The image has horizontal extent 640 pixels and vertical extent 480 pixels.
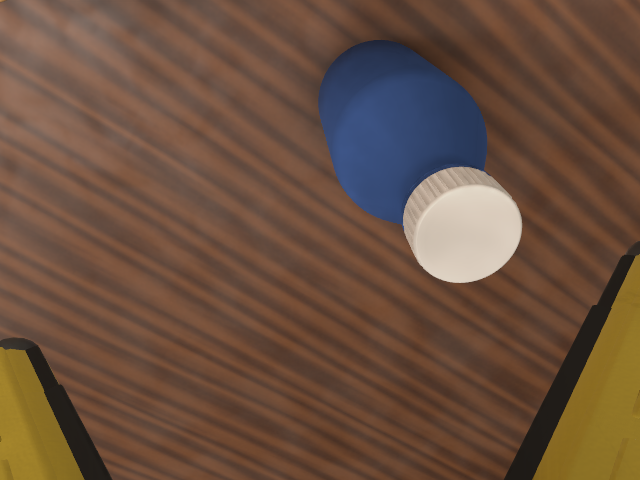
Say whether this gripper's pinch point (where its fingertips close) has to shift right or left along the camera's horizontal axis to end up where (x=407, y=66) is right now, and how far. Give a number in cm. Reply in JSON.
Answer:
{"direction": "right", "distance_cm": 3.5}

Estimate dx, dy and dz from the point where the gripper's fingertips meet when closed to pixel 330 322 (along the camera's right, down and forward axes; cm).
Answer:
(0.6, 3.6, 28.5)

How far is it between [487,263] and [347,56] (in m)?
0.165

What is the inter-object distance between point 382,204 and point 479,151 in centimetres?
4.1

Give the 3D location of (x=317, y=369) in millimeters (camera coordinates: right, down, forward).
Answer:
(-2, 97, 420)

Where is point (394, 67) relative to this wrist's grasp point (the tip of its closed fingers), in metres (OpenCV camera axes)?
(0.030, -0.096, 0.123)

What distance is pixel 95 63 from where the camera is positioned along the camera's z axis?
310 millimetres

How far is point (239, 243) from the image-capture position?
14.44 inches

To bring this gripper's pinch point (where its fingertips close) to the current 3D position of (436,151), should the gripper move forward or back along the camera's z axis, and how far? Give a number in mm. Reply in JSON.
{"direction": "forward", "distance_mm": 79}

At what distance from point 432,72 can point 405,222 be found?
0.084m

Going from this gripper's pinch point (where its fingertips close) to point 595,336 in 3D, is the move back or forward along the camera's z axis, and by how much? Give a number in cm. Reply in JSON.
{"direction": "back", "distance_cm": 3.2}

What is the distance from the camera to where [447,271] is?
0.175m

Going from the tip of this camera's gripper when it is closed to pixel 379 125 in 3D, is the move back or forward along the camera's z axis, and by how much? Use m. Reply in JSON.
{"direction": "forward", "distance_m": 0.099}

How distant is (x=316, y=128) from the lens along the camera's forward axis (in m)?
0.335

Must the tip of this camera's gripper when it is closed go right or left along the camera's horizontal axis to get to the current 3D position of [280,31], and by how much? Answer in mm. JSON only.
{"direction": "left", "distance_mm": 24}

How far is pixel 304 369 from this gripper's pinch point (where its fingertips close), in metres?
0.312

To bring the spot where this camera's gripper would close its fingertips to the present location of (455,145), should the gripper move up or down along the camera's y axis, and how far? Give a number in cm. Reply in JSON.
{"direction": "up", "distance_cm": 5.6}

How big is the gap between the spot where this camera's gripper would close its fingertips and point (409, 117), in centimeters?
12.0

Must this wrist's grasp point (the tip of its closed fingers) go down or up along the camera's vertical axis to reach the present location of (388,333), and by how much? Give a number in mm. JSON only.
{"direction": "down", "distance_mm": 45}

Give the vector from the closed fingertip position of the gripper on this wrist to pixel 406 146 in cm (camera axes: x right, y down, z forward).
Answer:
(2.9, -5.7, 8.5)
